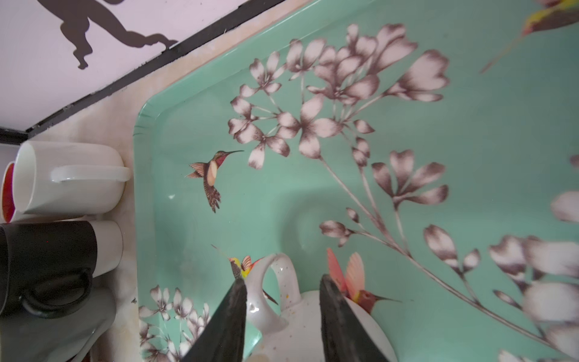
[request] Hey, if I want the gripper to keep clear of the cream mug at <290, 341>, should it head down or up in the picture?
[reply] Up
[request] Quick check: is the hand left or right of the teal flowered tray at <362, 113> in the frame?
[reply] Left
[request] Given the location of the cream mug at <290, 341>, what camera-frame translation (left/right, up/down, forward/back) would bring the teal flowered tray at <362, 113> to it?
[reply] Left 0.055 metres, then down 0.126 metres, then back 0.040 metres
